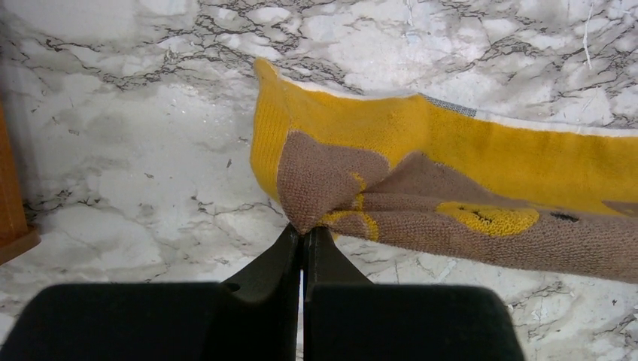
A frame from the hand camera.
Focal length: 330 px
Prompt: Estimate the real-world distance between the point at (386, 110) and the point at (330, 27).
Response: approx 0.071 meters

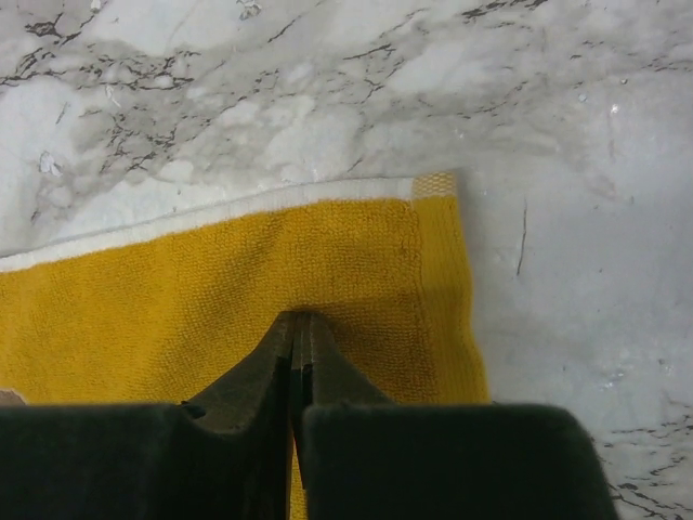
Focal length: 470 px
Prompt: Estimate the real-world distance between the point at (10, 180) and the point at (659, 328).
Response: approx 0.226 meters

